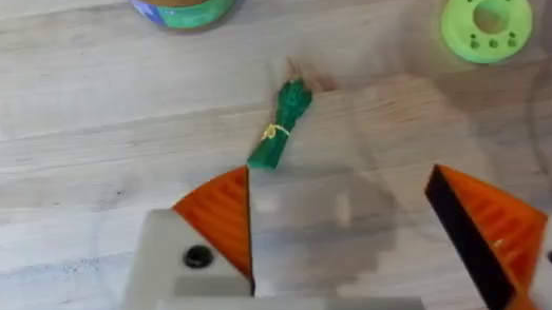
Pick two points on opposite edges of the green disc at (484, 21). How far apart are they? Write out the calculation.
True span ~ 8.9 cm
Edges: (441, 21), (531, 21)
Span in pixels = 531 - 441 = 90 px
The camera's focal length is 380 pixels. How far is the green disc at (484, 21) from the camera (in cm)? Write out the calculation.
Distance = focal length * true span / span in pixels = 380 * 8.9 / 90 = 37.6 cm
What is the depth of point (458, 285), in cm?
39.5
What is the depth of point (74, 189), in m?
0.41
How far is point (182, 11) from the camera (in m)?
0.36
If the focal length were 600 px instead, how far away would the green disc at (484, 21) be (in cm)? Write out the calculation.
Distance = focal length * true span / span in pixels = 600 * 8.9 / 90 = 59.3 cm
